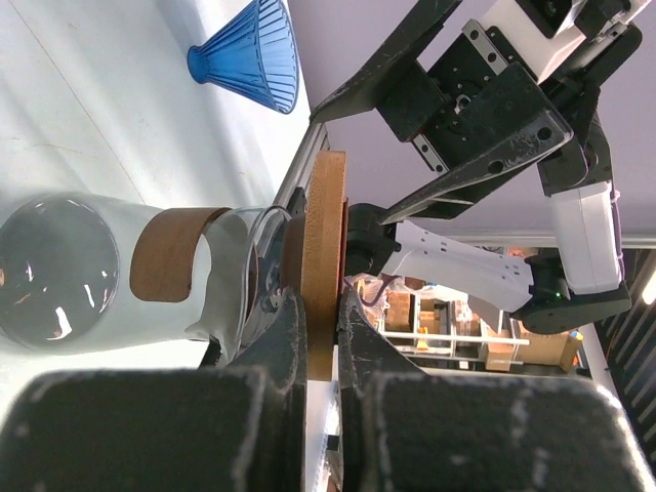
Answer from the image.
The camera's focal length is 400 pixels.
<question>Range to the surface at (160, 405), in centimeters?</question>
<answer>about 3.3 cm</answer>
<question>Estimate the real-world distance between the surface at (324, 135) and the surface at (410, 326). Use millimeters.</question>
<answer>about 3808 mm</answer>
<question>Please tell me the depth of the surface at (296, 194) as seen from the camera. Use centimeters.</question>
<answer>about 59.2 cm</answer>
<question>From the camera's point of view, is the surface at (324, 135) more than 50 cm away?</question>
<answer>yes</answer>
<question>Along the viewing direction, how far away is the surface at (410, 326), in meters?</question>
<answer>about 4.320 m</answer>
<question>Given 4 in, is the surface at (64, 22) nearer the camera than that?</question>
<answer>no</answer>
